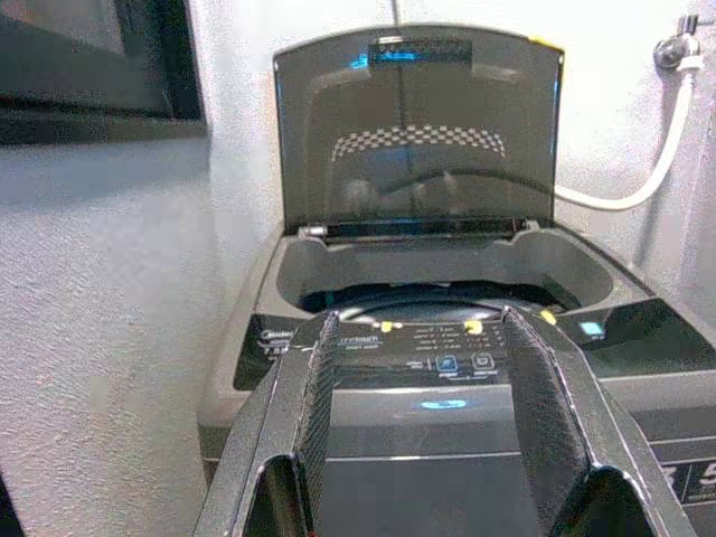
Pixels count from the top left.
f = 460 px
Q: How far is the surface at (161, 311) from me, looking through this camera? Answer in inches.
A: about 24.0 in
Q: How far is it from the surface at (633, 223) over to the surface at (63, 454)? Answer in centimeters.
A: about 100.0 cm
